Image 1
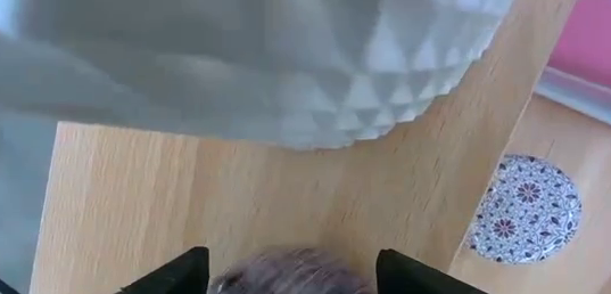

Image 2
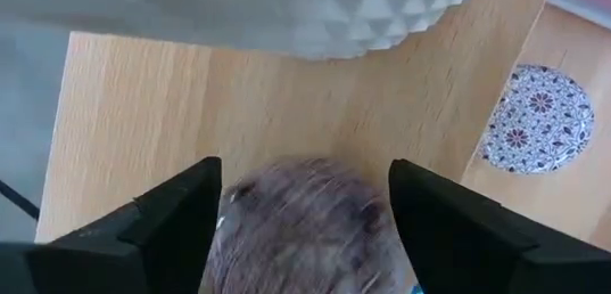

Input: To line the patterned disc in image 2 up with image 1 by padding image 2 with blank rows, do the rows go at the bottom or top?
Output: top
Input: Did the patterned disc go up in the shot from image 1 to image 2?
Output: yes
